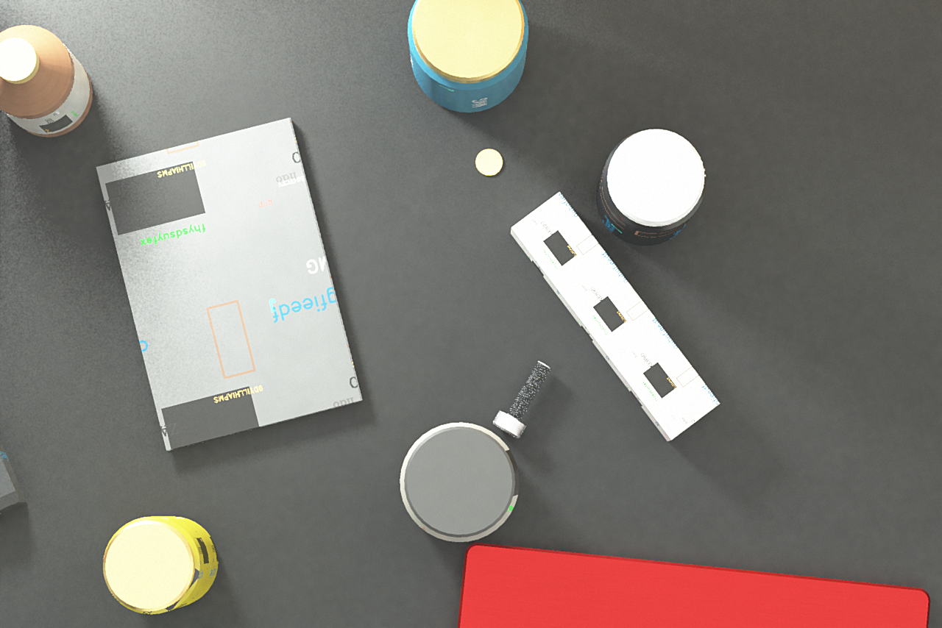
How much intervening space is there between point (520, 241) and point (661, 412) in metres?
0.163

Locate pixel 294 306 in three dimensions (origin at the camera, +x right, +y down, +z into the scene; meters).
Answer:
(-0.131, -0.006, 1.827)

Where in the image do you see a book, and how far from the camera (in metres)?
(229, 284), 1.829 metres

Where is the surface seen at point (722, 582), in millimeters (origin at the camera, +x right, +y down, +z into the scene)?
(185, 198, 1812)

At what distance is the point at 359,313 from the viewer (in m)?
1.840

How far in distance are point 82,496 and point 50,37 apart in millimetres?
342

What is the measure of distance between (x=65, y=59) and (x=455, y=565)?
0.465 metres

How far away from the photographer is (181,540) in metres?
1.677

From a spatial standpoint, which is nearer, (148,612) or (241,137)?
(148,612)

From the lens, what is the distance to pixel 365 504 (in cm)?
182.8

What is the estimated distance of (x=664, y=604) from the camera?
181.1cm

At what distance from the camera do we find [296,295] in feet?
5.998

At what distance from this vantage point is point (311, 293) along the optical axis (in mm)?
1828

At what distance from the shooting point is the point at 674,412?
1.797 meters

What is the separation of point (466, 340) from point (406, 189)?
12.2cm

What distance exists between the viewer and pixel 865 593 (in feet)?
5.943

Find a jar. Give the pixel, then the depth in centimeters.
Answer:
(459, 482), 168.9 centimeters

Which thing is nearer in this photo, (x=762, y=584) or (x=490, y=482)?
(x=490, y=482)

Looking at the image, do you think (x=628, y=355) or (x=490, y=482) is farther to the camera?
(x=628, y=355)
